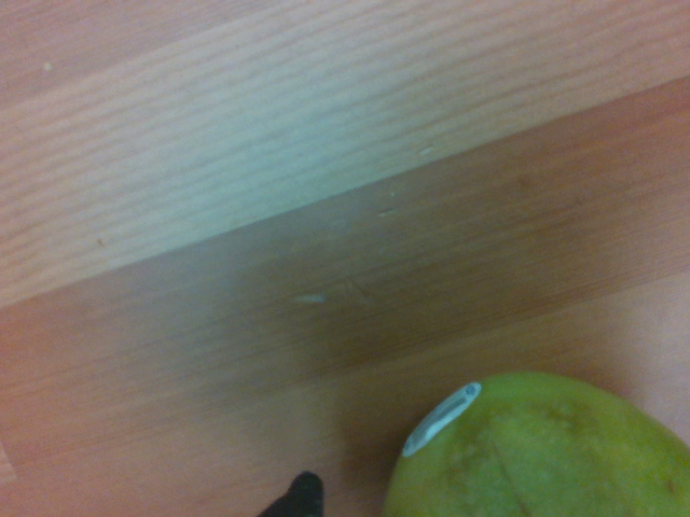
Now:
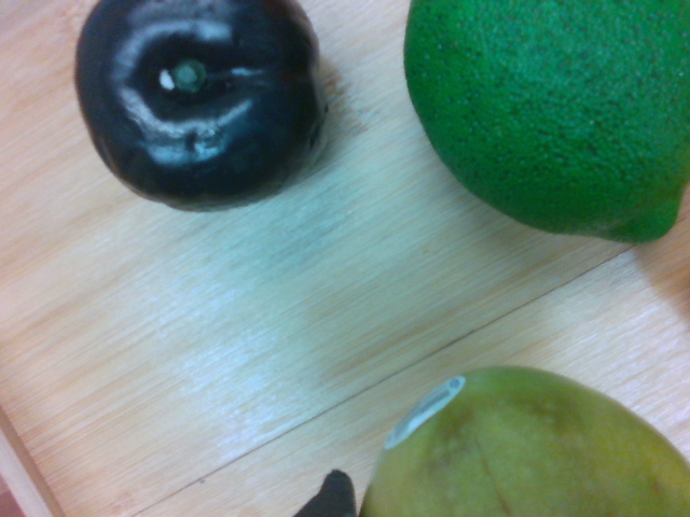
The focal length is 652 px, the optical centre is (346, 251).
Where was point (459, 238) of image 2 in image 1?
out of view
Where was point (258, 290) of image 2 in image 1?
out of view
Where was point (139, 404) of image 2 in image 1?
out of view
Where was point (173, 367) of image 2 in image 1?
out of view
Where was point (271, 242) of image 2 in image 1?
out of view
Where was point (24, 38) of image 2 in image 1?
out of view
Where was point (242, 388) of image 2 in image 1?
out of view
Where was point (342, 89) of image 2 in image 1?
out of view
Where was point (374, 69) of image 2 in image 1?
out of view
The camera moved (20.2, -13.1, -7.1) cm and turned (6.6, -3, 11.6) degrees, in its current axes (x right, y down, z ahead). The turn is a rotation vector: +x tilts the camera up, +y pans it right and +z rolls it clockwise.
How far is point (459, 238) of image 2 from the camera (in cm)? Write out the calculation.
Same point in image 1: out of view, so can't triangulate
Depth ~ 18.3 cm
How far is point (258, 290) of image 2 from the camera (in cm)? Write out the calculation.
Same point in image 1: out of view, so can't triangulate
Depth ~ 18.6 cm
